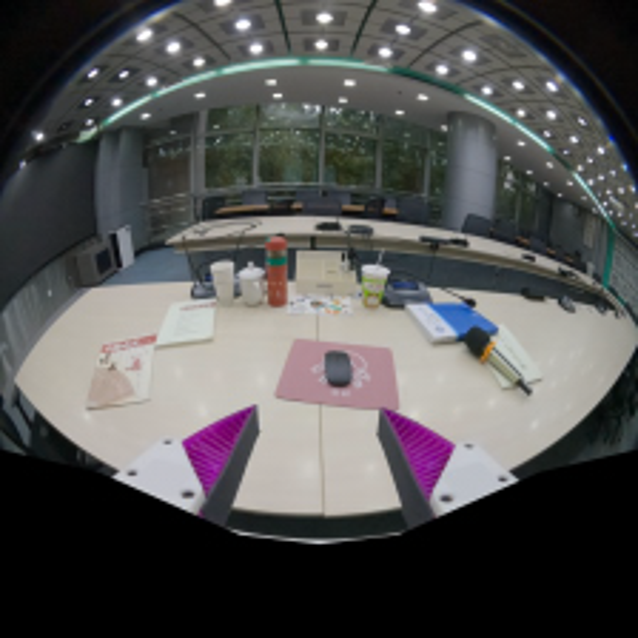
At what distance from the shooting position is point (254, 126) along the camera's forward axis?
387.3 cm

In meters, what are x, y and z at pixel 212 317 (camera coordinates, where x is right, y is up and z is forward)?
(-0.334, 0.002, 0.729)

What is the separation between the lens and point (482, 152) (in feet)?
8.96

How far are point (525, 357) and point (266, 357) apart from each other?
795 millimetres

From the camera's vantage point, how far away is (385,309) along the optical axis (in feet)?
2.74

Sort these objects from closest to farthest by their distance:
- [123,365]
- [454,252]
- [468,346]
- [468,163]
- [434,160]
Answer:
1. [123,365]
2. [468,346]
3. [454,252]
4. [468,163]
5. [434,160]

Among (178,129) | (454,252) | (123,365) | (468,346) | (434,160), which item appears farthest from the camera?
(434,160)

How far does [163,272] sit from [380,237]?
303.6 cm

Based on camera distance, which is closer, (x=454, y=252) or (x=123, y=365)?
(x=123, y=365)

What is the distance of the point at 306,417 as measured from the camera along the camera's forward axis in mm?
454

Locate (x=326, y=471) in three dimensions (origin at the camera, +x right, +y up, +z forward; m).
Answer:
(0.011, -0.252, 0.355)

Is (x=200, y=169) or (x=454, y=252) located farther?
(x=200, y=169)

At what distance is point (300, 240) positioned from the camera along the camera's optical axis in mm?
1888

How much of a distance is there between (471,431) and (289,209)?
2950mm

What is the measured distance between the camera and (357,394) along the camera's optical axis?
50.7 cm

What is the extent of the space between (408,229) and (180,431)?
2.46 meters

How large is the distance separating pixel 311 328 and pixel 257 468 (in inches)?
17.08

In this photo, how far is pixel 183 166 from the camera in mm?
3906

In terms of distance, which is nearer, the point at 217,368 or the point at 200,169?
the point at 217,368

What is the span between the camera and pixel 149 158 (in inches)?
140.43

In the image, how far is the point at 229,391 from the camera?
497 mm

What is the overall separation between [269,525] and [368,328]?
3.001 ft

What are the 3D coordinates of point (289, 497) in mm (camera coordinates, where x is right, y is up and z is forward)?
(-47, -277, 310)
